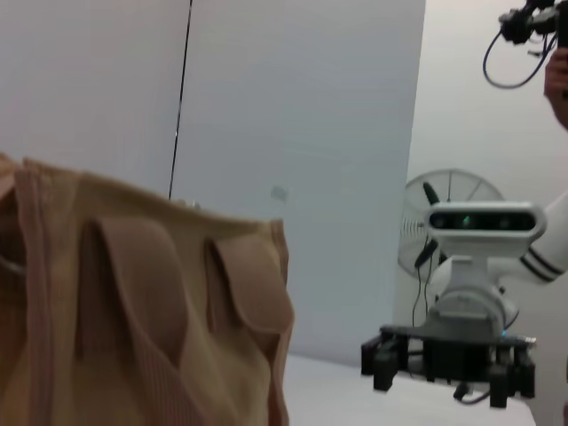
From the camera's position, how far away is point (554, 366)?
2.150 m

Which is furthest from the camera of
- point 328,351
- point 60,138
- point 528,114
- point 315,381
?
point 528,114

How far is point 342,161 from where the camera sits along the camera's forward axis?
898 millimetres

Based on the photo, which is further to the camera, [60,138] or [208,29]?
[208,29]

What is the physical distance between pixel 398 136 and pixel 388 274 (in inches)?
8.83

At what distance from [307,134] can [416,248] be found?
1.789m

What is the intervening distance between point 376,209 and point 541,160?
1741 mm

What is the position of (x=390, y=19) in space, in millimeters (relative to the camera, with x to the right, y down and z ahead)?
(182, -320, 886)

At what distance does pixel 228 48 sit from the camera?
3.158ft

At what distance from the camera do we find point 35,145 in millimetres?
622

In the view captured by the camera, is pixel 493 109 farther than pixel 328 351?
Yes

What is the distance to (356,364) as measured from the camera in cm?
87.8

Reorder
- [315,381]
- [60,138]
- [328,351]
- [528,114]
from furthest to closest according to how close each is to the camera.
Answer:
[528,114] → [328,351] → [315,381] → [60,138]

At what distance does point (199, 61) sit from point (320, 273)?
43.8 centimetres

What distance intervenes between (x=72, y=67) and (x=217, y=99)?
32.4 centimetres

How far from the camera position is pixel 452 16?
2413mm

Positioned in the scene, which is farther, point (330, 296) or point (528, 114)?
point (528, 114)

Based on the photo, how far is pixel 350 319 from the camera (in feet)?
2.897

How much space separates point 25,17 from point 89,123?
6.30 inches

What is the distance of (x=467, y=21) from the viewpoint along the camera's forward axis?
7.861 ft

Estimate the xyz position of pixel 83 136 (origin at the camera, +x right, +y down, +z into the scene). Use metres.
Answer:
(-0.253, -0.104, 0.710)

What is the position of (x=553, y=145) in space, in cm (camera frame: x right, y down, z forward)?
(116.2, -29.4, 230.7)

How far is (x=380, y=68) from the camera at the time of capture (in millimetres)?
886
